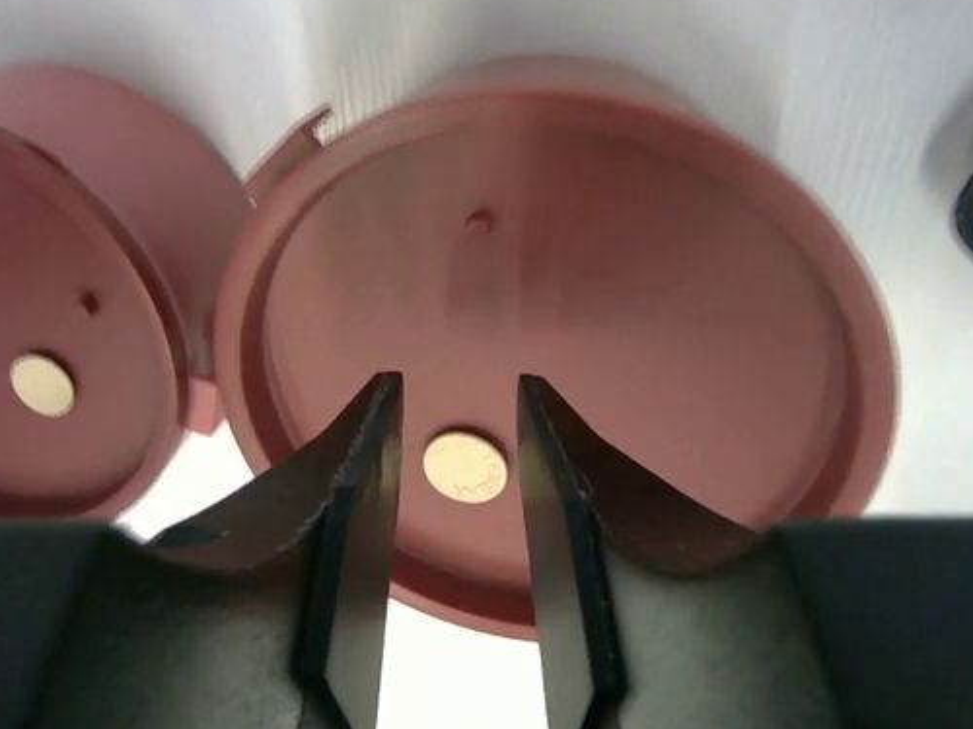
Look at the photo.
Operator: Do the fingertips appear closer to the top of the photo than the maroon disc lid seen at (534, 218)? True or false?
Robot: False.
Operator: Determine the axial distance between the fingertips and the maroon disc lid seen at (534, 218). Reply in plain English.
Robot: It's 1 inch.
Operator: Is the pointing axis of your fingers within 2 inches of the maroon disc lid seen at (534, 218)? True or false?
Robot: true
